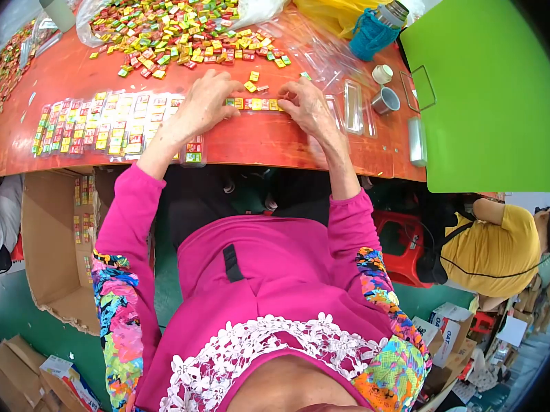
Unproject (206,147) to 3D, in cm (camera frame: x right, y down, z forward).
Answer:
(-11.8, -10.3, 34.5)

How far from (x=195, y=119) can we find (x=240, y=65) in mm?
219

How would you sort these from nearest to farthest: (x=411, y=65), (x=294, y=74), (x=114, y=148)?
(x=114, y=148) → (x=294, y=74) → (x=411, y=65)

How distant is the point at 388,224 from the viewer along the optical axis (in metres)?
1.147

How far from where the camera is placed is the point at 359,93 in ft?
1.379

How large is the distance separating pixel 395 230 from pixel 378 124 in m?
0.897

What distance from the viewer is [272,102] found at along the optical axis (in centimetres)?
37.8

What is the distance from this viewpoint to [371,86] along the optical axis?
1.450 feet

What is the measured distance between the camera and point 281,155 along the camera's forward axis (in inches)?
15.23

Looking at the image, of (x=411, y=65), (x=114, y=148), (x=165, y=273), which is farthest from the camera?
(x=165, y=273)

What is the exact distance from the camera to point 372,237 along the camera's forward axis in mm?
361

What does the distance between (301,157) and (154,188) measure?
0.880ft

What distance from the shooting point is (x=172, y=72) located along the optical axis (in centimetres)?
33.8

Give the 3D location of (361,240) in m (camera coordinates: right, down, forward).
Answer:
(0.158, 0.062, 0.359)

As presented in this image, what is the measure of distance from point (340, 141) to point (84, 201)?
0.932 metres

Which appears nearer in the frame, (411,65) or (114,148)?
(114,148)

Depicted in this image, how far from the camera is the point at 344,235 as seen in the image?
1.225ft

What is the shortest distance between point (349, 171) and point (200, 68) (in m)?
0.363

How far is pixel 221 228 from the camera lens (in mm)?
446

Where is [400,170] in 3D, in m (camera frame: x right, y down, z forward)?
(0.318, -0.089, 0.464)

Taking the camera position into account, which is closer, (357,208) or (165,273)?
(357,208)

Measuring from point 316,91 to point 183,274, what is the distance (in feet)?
1.547
